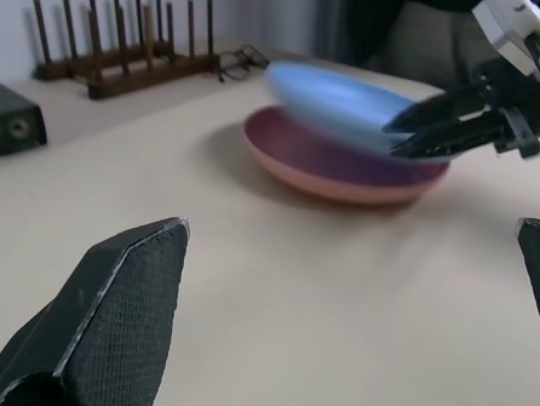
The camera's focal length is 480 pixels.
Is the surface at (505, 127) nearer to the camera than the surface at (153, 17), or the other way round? surface at (505, 127)
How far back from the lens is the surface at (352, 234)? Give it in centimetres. 32.9
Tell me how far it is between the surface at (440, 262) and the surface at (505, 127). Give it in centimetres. 9.8
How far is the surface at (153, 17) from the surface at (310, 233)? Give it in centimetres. 53.2
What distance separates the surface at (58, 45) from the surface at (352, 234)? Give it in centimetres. 48.3
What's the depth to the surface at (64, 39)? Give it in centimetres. 61.9
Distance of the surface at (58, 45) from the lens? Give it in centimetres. 61.5
